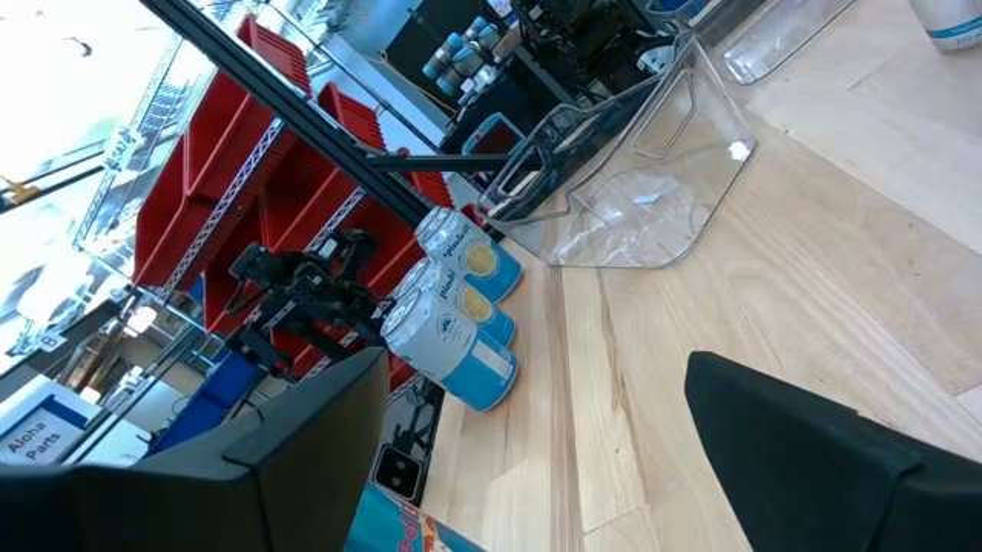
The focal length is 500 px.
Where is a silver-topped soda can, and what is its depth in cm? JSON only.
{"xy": [438, 339], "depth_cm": 42.8}
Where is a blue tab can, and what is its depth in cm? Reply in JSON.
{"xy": [454, 243], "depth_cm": 58.4}
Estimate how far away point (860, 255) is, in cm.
26.2
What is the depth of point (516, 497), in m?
0.351
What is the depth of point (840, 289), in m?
0.257
